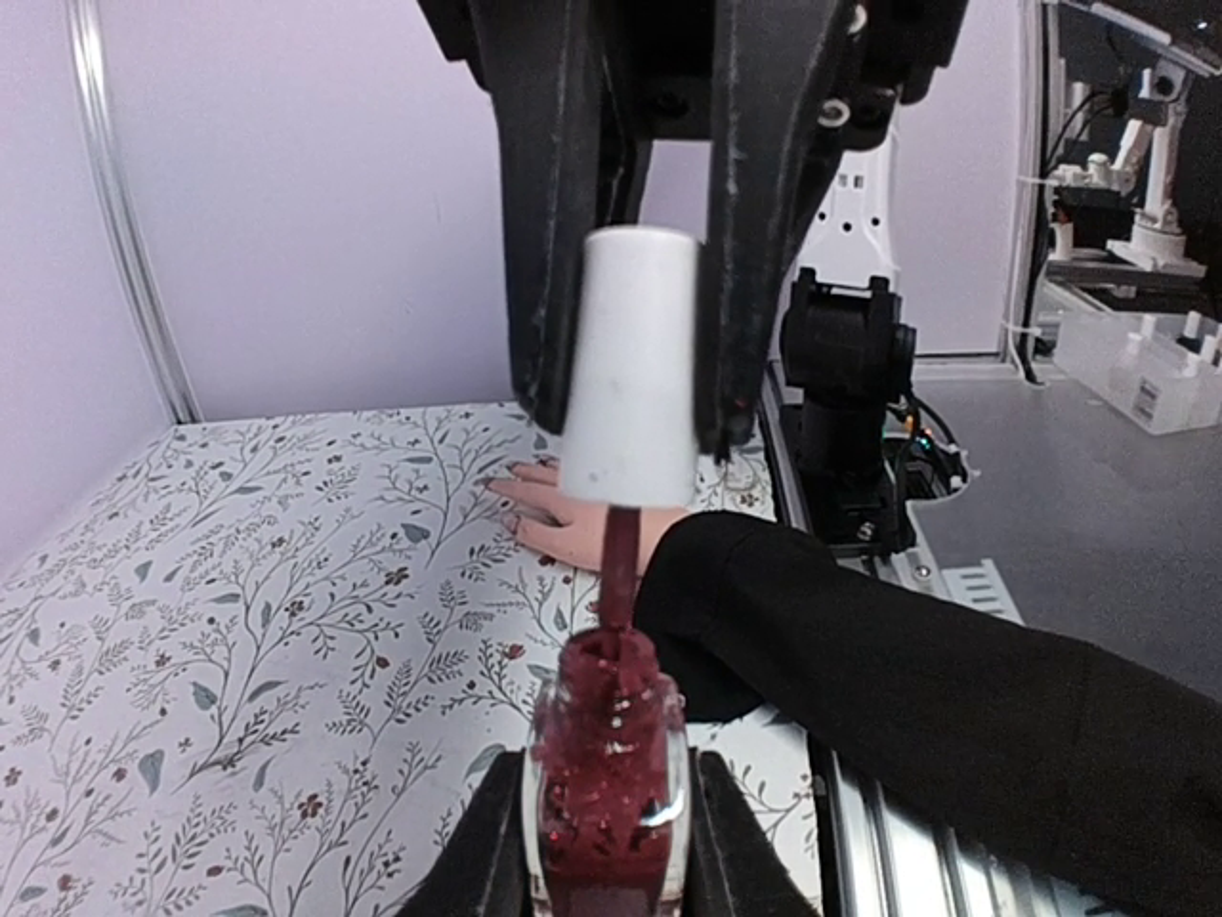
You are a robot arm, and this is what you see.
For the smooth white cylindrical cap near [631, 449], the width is 1.3 cm.
